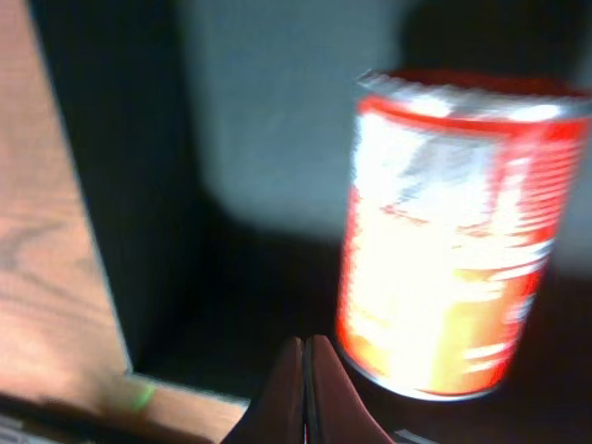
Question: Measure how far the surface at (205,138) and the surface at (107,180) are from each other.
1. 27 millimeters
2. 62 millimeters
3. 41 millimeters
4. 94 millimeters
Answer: 2

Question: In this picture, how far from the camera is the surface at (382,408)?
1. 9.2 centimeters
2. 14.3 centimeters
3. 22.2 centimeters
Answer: 2

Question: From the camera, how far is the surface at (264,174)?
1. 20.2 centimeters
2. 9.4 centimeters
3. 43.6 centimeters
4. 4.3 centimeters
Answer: 1

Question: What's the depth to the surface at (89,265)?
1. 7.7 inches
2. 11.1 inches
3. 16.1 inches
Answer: 2

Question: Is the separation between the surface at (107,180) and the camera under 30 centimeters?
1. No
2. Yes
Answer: 2

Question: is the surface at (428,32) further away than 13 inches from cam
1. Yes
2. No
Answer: 2

